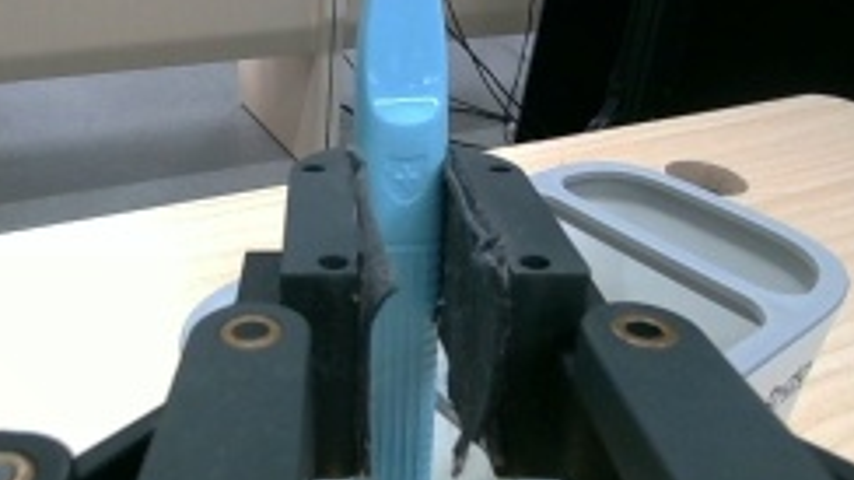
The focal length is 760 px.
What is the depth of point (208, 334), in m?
0.069
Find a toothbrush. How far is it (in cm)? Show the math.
Location: (397, 89)
Opposite edges: (355, 131), (446, 131)
Span in pixels = 446 - 355 = 91 px
True span ~ 1.2 cm
Distance = focal length * true span / span in pixels = 760 * 1.2 / 91 = 10.0 cm
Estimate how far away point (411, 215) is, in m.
0.098
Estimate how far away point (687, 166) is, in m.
0.491
